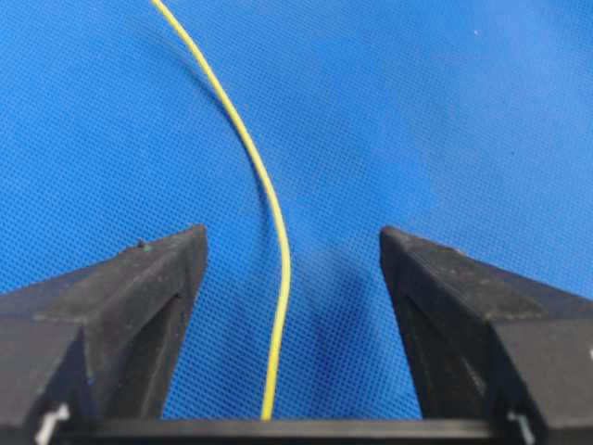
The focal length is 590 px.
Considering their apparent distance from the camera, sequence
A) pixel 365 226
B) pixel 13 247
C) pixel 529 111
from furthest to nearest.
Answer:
pixel 529 111, pixel 365 226, pixel 13 247

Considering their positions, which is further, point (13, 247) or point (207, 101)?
point (207, 101)

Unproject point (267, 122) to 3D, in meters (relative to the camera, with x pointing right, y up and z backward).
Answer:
(-0.006, 0.031, -0.189)

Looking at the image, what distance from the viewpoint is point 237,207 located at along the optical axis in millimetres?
175

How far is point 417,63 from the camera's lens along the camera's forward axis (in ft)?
0.682

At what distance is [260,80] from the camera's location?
7.65 inches

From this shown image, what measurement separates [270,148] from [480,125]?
74mm

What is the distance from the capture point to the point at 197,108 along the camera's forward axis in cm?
18.5

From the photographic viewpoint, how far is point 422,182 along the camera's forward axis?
190mm

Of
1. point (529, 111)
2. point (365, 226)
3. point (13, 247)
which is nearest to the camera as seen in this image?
point (13, 247)

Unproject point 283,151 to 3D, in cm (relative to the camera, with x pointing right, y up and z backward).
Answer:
(-0.1, 2.1, -18.6)

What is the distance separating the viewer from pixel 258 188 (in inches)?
7.03

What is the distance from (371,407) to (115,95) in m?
0.119

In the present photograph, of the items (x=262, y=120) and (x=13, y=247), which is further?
(x=262, y=120)

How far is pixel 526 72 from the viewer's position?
8.43 inches

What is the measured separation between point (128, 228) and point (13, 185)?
3.4cm

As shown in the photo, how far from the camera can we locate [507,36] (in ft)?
0.720

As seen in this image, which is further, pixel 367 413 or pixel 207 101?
pixel 207 101

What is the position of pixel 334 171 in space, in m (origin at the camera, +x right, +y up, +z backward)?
(0.015, 0.015, -0.186)

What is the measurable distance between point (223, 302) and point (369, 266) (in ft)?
0.146

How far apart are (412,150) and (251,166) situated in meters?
0.054

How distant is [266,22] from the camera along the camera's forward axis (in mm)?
204

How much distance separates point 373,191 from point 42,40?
0.378ft
